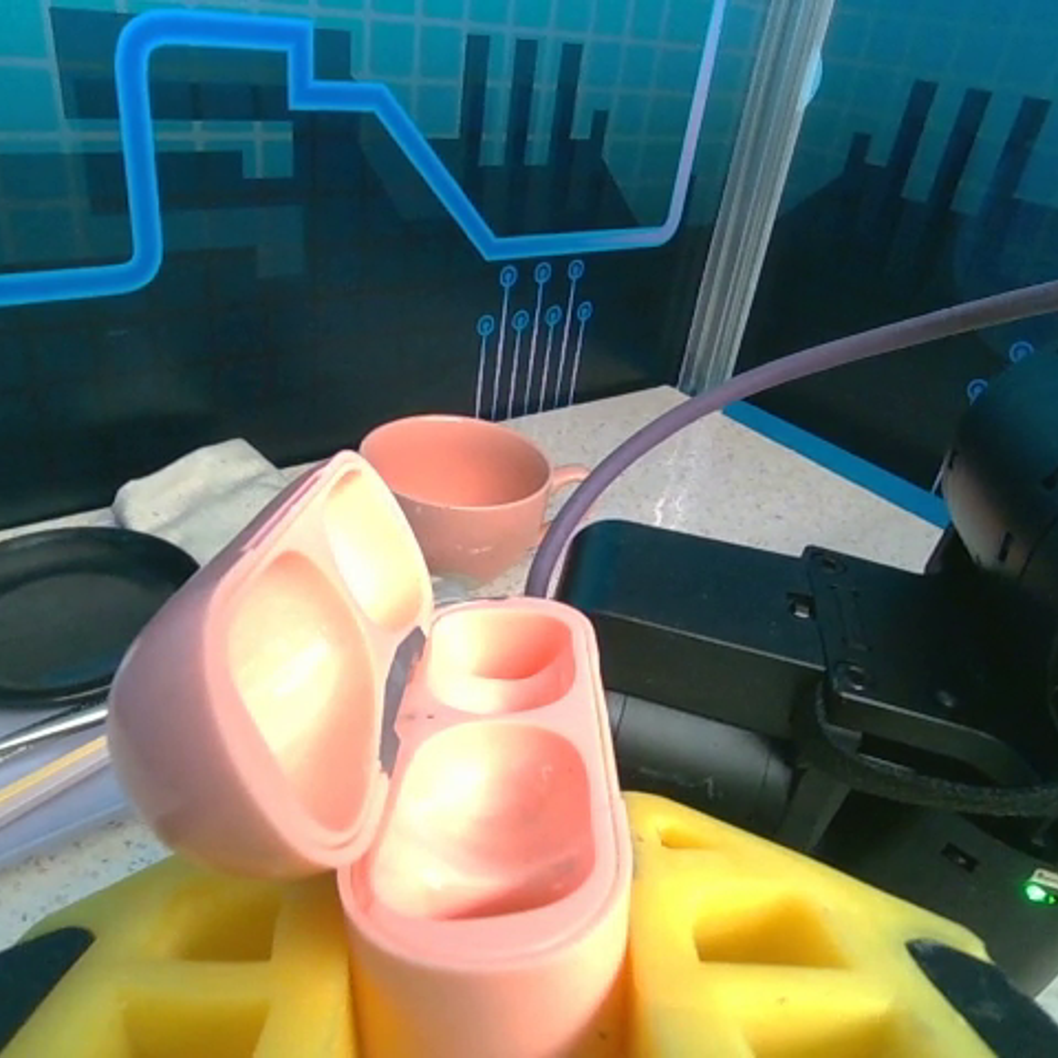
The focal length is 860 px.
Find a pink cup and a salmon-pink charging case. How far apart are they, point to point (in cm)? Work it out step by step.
Pink cup: pixel (472, 483), depth: about 56.9 cm
Salmon-pink charging case: pixel (305, 726), depth: about 6.9 cm
Difference across the image: about 4.5 cm
Depth difference = 56.9 - 6.9 = 50.0 cm
Total distance = sqrt(difference across the image^2 + depth difference^2) = sqrt(4.5^2 + 50.0^2) = 50.2 cm
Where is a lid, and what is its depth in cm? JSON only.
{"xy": [252, 739], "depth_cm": 6.0}
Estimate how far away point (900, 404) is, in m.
0.747
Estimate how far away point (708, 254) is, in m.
0.829
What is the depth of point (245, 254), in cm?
55.9
